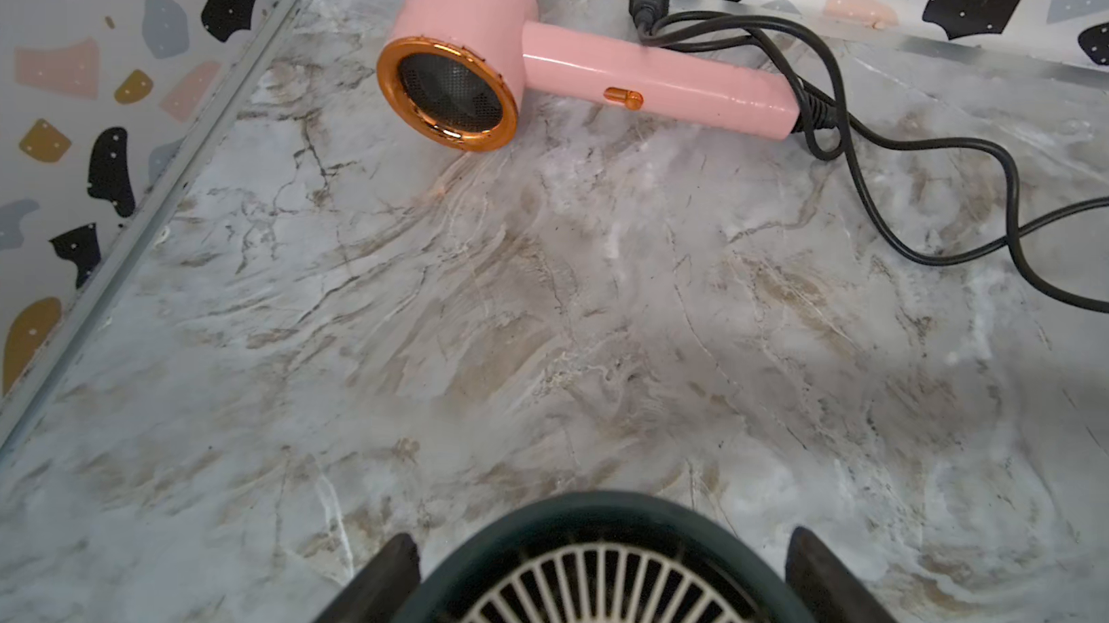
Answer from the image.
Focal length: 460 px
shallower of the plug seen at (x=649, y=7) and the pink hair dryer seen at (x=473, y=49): pink hair dryer
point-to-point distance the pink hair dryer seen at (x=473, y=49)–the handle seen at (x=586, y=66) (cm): 6.5
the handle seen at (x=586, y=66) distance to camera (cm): 25.8
